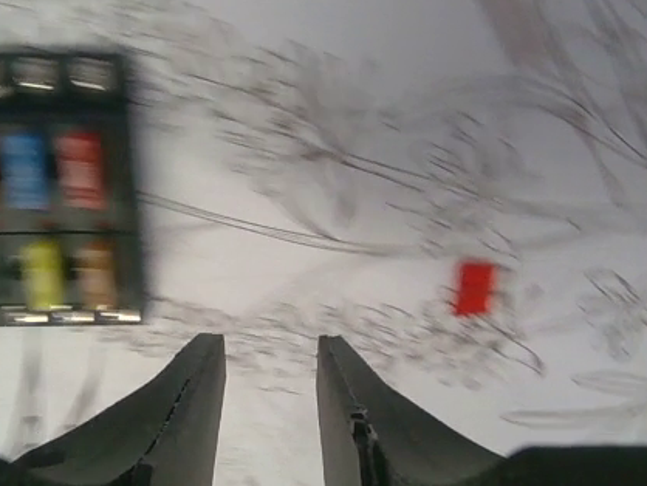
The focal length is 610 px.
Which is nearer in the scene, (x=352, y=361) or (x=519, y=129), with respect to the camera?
(x=352, y=361)

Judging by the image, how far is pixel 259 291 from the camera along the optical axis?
0.668ft

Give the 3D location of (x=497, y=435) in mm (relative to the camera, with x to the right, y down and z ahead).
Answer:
(67, 75, 237)

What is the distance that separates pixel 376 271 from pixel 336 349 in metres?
0.081

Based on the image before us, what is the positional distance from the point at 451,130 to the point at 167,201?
9.1cm

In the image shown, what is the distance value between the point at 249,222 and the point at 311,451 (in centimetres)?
9.6

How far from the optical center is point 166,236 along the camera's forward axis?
19.3 centimetres

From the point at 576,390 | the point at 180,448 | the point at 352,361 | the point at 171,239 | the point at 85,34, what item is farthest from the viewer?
the point at 576,390

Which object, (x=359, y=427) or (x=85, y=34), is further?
(x=85, y=34)

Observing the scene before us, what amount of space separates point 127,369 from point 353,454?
0.469 ft

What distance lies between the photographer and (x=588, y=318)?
22.2 cm

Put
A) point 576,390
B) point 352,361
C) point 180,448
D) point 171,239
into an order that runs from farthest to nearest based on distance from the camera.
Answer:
point 576,390 → point 171,239 → point 352,361 → point 180,448

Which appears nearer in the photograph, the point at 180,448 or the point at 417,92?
the point at 180,448

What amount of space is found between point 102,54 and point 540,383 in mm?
188

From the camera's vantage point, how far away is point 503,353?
0.734ft

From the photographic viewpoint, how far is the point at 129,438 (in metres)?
0.079

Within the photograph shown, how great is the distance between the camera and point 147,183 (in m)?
0.186

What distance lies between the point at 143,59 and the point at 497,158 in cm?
11.2

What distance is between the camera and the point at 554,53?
188 millimetres

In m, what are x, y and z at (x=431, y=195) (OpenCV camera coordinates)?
(0.034, -0.015, 0.199)

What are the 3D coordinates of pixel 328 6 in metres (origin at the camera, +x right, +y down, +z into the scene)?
(0.001, -0.066, 0.175)

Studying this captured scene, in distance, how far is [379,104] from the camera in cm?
18.7

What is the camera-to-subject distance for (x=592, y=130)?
0.648 feet
